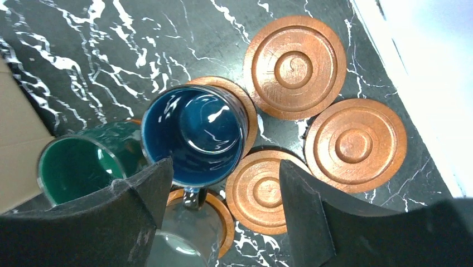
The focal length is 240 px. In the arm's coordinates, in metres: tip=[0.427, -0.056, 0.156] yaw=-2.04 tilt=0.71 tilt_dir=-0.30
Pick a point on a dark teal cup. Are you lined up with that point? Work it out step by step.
Dark teal cup: pixel (92, 157)
Going straight down, the gripper lands at: (235, 146)
Error right in the image ≈ -0.180 m
Error up in the image ≈ -0.031 m
Image right, in the arm's axes = (cos(yaw), sin(yaw)) = (cos(-2.04), sin(-2.04)) = (-0.452, -0.892)
Image up, in the arm's axes = (-sin(yaw), cos(yaw)) = (0.892, -0.452)
Move = error right * image right + error up * image up = -0.180 * (-0.452, -0.892) + (-0.031) * (0.892, -0.452) = (0.054, 0.175) m
Target = tip + move = (0.427, -0.056) + (0.054, 0.175) = (0.481, 0.119) m
Distance to move = sqrt(0.054^2 + 0.175^2) = 0.183 m
Lined up (within 0.02 m)? 0.183 >= 0.02, so no
